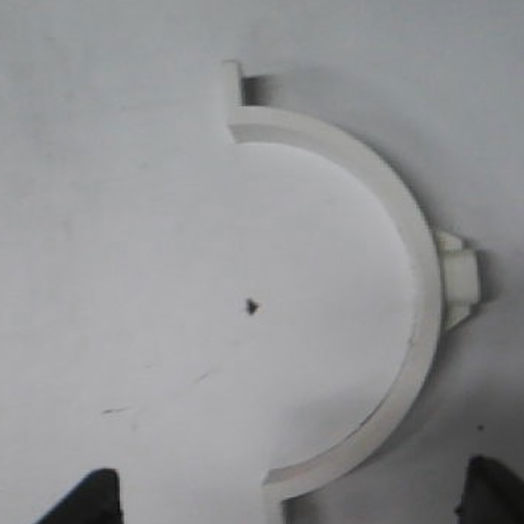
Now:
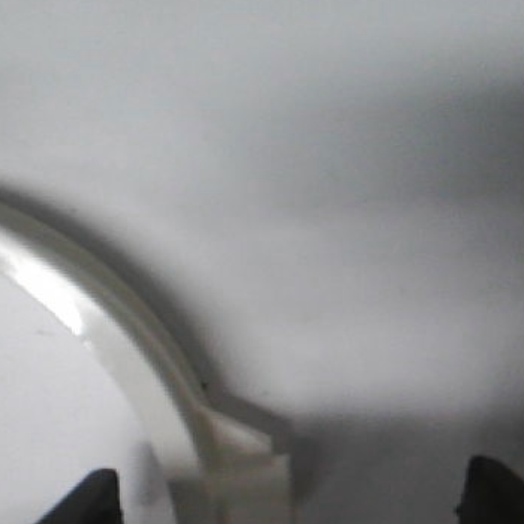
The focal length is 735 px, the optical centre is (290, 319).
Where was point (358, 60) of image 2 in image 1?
[496, 51]
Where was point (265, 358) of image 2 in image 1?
[452, 210]
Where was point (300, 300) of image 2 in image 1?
[470, 177]
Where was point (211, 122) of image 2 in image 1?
[420, 86]
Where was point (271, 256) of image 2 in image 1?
[454, 154]
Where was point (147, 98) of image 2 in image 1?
[386, 76]
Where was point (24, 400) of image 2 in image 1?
[319, 239]
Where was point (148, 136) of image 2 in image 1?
[387, 95]
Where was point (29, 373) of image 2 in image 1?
[322, 224]
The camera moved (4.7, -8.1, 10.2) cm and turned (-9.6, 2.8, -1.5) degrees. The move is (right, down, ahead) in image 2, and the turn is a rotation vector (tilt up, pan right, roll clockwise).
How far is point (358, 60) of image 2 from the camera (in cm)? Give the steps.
Match in image 1: (496, 51)
Lens distortion: small
Without the rotation = (496, 51) rotated by (9.6, -2.8, 1.5) degrees = (481, -89)
Parallax in y = -89 - 60 = -149 px
Pixels from centre = -89 - 319 = -408 px
Depth = (focal length × move down - pixels from centre × move ahead) / parallax = (735 × (-8.1) - (-408) × 10.2) / (-149) = (-5953.5 - (-4161.6)) / (-149) = -1791.9 / (-149) = 12.0 cm
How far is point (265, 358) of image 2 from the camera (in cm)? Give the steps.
Match in image 1: (452, 210)
Lens distortion: small
Without the rotation = (452, 210) rotated by (9.6, -2.8, 1.5) degrees = (425, 85)
Parallax in y = 85 - 358 = -273 px
Pixels from centre = 85 - 319 = -234 px
Depth = (focal length × move down - pixels from centre × move ahead) / parallax = (735 × (-8.1) - (-234) × 10.2) / (-273) = (-5953.5 - (-2386.8)) / (-273) = -3566.7 / (-273) = 13.1 cm
